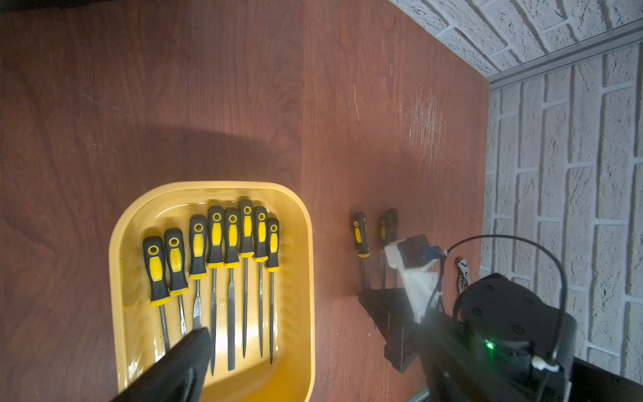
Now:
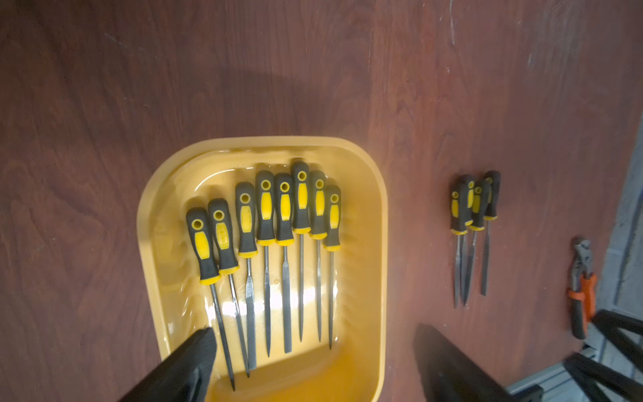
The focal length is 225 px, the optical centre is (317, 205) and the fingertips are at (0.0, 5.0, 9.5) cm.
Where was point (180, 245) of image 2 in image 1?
[135, 269]
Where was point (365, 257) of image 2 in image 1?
[299, 276]
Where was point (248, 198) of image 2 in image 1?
[201, 228]
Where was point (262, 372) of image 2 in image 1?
[205, 393]
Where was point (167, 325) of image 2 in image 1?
[126, 344]
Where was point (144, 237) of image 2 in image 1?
[115, 259]
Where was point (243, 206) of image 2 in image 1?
[196, 234]
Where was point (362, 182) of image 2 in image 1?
[295, 216]
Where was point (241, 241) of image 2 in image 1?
[193, 264]
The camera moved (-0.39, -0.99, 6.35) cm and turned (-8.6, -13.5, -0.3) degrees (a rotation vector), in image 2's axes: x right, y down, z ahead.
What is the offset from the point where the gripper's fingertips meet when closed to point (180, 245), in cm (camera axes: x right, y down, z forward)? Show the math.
In image 1: (135, 269)
Lens distortion: small
With the camera's turn undone = (135, 269) rotated by (8.6, 13.5, 0.3) degrees = (213, 227)
Parallax in x = 213 - 180 = 33 px
Pixels from centre = 213 - 317 = -104 px
Depth = (focal length * move right - pixels from centre * move ahead) / parallax = (225 * (-0.39) - (-104) * 6.35) / 33 = (-87.75 - (-660.4)) / 33 = 572.65 / 33 = 17.4 cm
Right of the camera ~ -10.6 cm
Down from the camera ~ 2.9 cm
Offset = (right, down, depth) - fingertips = (-10.6, 2.9, 17.4) - (0.0, 5.0, 9.5) = (-10.6, -2.1, 7.9) cm
Between the fingers? no
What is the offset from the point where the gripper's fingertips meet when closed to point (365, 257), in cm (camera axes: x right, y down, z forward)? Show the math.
In image 1: (299, 276)
Lens distortion: small, but non-square pixels can throw off triangulation
Depth ~ 20.5 cm
Right of the camera ~ 4.4 cm
Down from the camera ~ 4.4 cm
Offset = (right, down, depth) - fingertips = (4.4, 4.4, 20.5) - (0.0, 5.0, 9.5) = (4.4, -0.6, 11.0) cm
Between the fingers? no
